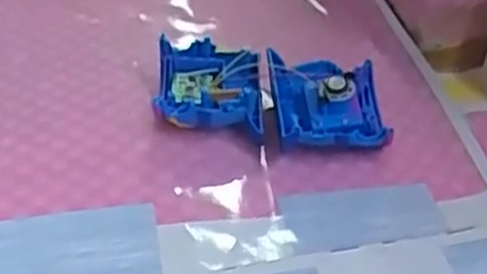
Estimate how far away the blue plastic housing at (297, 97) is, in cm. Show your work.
Edges: (155, 97), (392, 130)
Real span ≈ 18.0 cm
Span in the image = √((392 - 155)² + (130 - 97)²) = 239 px
Focal length ≈ 750 px
Depth = focal length × real span / span in the image = 750 × 18.0 / 239 = 56.5 cm
